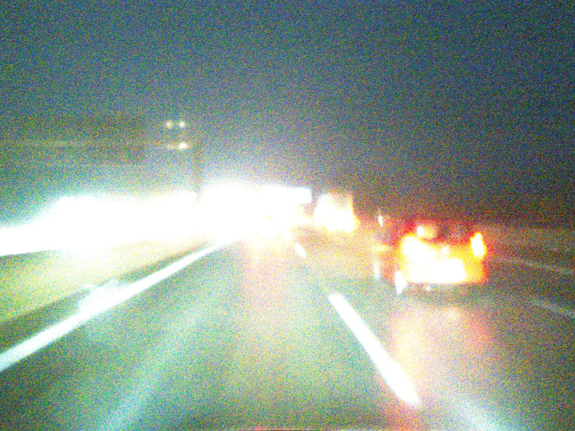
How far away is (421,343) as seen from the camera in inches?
282

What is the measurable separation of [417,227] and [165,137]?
31231mm

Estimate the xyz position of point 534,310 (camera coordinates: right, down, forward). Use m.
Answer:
(4.04, 1.49, 9.58)

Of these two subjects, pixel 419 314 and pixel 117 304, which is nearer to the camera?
pixel 419 314

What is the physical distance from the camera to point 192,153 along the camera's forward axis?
3921 centimetres

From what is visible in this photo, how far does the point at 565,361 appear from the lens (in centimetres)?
642

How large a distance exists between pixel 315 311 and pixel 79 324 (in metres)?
3.54

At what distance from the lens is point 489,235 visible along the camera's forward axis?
970cm

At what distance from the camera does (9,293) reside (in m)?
8.45

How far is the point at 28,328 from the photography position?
28.9ft

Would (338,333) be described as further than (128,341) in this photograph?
Yes

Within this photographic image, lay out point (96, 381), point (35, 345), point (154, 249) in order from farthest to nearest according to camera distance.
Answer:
point (154, 249), point (35, 345), point (96, 381)

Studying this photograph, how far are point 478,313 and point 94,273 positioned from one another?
7770 mm

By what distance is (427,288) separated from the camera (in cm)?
951

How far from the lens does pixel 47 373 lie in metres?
5.62

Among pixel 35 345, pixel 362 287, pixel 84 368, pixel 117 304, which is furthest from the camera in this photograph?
pixel 362 287

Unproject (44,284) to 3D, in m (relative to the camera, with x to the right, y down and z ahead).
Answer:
(-4.08, 1.10, 9.68)

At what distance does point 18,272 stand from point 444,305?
22.4 ft

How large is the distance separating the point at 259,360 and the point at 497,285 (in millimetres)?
4904

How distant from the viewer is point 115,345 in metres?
6.74

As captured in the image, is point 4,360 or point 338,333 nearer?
point 4,360

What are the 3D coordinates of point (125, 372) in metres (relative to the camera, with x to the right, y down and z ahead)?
(-1.59, 1.48, 5.69)

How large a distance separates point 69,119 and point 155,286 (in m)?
30.8
